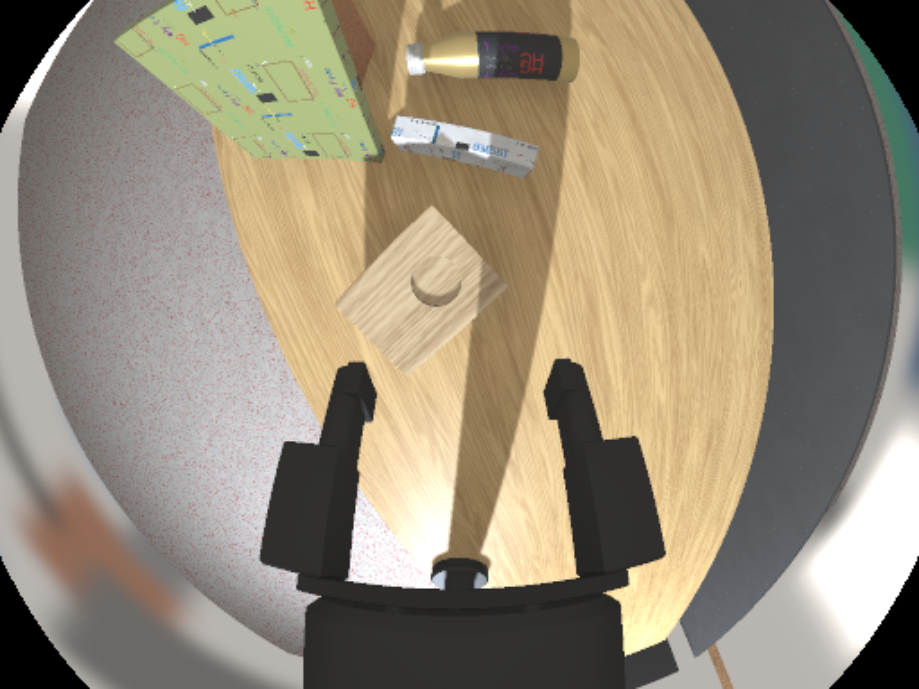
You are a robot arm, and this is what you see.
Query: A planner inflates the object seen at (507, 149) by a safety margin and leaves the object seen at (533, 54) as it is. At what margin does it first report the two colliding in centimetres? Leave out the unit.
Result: 5.0
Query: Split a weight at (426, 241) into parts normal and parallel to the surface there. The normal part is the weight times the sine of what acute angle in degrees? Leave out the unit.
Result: 90
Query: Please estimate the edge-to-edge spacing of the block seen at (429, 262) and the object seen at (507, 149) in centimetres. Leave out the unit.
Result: 4.8
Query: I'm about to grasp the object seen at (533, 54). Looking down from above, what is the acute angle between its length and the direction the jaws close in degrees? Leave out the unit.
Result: 2
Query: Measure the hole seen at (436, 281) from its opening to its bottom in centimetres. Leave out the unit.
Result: 0.4
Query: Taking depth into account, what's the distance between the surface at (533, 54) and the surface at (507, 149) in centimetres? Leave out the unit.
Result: 9.2
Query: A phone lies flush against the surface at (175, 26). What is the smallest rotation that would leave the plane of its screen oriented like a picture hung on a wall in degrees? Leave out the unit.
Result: 16
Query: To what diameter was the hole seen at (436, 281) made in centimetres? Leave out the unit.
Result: 3.3
